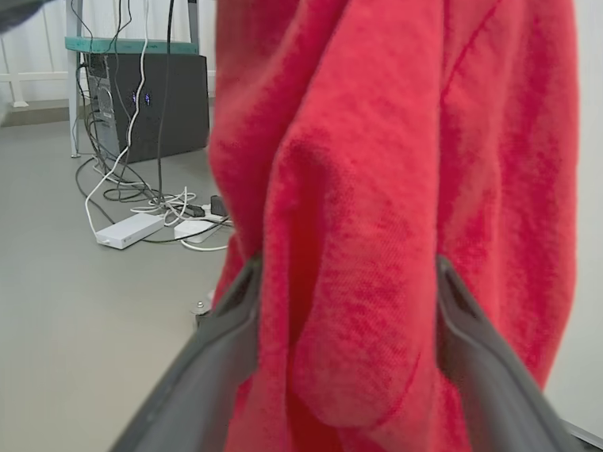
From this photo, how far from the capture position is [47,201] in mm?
1479

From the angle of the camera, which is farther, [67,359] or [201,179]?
[201,179]

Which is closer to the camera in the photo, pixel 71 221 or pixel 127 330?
pixel 127 330

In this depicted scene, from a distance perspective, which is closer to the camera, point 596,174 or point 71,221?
point 596,174

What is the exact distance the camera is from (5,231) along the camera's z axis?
126.3 centimetres

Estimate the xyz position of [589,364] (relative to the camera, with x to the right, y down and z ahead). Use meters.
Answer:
(0.438, 0.212, 0.529)

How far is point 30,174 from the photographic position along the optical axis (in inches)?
66.99

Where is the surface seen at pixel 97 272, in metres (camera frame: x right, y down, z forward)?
(-0.531, 0.123, 1.078)

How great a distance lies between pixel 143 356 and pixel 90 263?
0.422 meters

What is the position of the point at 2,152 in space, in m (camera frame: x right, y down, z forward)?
(-1.366, -0.335, 1.940)

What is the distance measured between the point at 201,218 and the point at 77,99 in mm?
954

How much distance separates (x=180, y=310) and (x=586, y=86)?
892 millimetres

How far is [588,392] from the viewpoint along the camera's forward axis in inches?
21.29

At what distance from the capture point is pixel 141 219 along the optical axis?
4.317ft

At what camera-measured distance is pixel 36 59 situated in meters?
2.468

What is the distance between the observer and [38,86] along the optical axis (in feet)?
8.290

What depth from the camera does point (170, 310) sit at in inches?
37.21

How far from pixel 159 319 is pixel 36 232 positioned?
2.035 feet

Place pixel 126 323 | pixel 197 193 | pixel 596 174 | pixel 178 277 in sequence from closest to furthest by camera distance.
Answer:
pixel 596 174 → pixel 126 323 → pixel 178 277 → pixel 197 193

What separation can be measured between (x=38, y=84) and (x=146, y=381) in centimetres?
245.7

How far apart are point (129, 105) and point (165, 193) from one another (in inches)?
16.60

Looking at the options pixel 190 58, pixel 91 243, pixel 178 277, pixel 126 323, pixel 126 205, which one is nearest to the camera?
pixel 126 323

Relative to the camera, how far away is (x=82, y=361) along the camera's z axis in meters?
0.795
